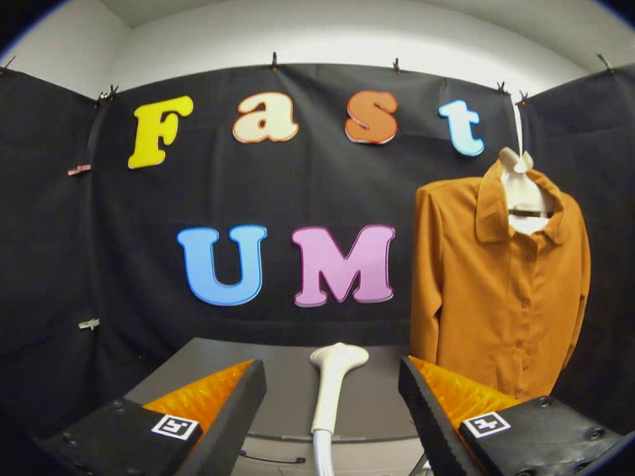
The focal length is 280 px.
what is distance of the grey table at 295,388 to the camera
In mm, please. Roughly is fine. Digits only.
441
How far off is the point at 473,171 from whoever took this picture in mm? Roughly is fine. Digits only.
984
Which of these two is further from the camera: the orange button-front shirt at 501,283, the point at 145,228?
point at 145,228
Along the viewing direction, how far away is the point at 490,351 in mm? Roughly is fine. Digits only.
413
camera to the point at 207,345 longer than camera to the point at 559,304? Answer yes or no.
yes
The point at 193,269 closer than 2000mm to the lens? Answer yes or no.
yes
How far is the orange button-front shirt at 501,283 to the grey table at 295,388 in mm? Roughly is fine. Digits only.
441
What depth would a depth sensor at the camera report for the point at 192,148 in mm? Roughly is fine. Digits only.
886
